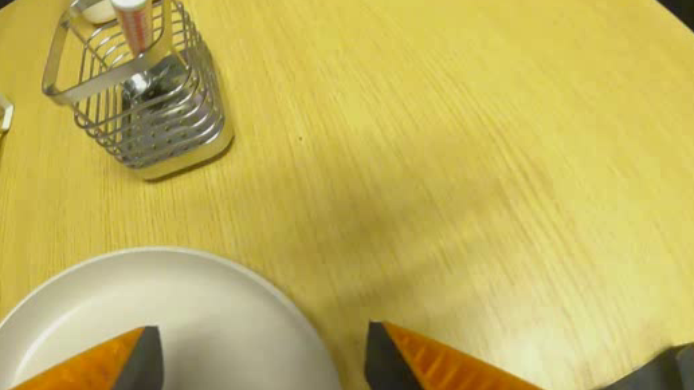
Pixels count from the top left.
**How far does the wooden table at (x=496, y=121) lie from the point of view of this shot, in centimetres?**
Approximately 22.7 cm.

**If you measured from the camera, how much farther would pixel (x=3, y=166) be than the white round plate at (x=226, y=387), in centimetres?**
Approximately 10.3 cm.

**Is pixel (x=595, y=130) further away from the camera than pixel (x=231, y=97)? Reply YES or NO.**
NO.

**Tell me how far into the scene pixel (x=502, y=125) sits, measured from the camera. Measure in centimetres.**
Approximately 22.5 cm.

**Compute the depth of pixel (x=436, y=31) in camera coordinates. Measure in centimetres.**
Approximately 26.4 cm.

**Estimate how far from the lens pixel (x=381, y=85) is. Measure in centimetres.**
Approximately 25.1 cm.

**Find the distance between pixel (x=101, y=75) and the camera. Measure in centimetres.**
Approximately 16.9 cm.

